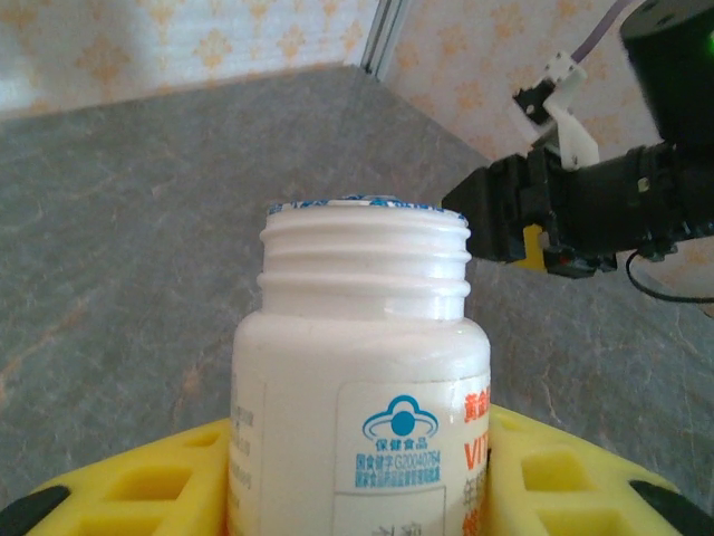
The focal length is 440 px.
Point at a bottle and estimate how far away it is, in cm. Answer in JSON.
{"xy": [357, 335], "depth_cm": 6.0}
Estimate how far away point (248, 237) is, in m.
0.42
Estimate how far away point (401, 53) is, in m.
0.80
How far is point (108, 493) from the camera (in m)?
0.06
